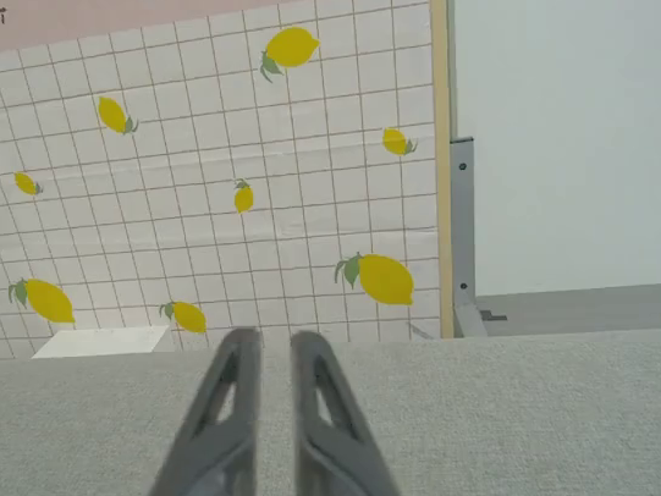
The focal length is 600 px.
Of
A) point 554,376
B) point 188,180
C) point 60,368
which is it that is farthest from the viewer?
point 188,180

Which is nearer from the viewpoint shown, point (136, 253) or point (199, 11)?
point (199, 11)

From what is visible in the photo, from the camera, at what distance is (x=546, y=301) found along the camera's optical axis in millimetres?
1128

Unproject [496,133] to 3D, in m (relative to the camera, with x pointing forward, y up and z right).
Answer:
(1.048, 0.186, 0.270)

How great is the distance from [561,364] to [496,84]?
71.5 cm

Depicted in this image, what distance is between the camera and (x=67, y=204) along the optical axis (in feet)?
3.087

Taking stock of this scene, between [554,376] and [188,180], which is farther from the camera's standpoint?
[188,180]

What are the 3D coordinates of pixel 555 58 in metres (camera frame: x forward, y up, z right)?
(1.002, 0.292, 0.344)

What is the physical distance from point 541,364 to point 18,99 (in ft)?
2.747

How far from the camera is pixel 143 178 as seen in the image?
0.920 metres

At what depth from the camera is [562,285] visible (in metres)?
1.130

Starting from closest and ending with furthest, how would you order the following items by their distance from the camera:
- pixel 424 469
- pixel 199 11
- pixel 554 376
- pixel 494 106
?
pixel 424 469
pixel 554 376
pixel 199 11
pixel 494 106

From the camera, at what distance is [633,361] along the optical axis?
1.298ft

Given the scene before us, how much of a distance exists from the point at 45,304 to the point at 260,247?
16.17 inches

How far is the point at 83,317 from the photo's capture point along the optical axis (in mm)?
1015

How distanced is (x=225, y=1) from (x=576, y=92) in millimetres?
566

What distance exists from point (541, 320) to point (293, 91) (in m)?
0.613

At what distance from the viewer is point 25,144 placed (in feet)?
2.987

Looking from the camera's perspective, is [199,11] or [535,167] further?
[535,167]

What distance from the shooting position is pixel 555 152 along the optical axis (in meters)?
1.053

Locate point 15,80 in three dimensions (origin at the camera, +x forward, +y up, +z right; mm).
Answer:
(875, 256, -475)

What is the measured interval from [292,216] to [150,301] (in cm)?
29.0

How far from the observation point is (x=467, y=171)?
1.042 metres
